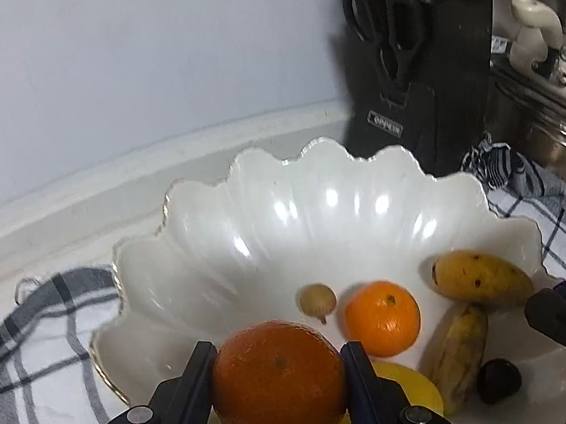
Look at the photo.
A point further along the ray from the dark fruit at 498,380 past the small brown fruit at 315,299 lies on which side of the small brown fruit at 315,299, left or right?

left

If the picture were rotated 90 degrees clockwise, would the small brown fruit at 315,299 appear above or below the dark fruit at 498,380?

above

